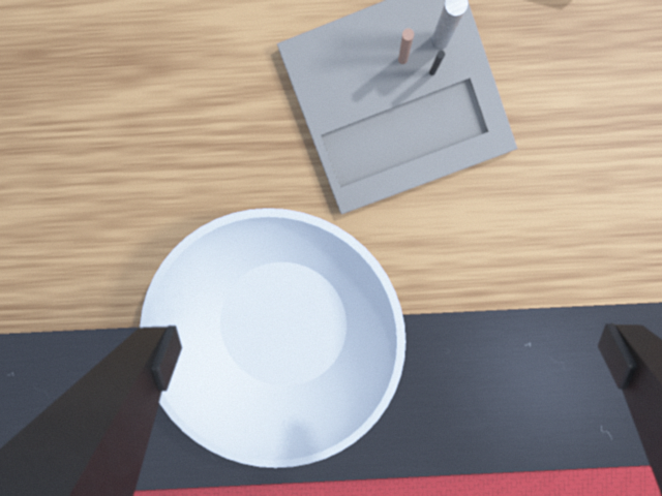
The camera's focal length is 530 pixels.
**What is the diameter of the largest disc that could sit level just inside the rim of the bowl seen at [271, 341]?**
0.151 meters.

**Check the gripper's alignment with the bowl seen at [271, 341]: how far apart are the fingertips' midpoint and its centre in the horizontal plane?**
0.088 meters.

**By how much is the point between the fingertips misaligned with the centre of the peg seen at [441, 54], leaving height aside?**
0.111 meters.

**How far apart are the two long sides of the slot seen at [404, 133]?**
0.035 meters.

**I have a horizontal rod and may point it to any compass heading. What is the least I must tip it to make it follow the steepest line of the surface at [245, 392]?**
44 deg.

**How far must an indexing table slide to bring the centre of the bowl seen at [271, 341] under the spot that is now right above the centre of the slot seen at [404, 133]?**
0.150 meters.

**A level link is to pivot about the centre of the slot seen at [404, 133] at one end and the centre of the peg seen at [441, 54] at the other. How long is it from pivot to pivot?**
0.041 meters.

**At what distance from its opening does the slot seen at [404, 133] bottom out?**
0.005 meters.

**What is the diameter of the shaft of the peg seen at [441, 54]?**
0.004 meters.

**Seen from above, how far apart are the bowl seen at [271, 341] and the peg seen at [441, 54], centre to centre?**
0.190 meters.

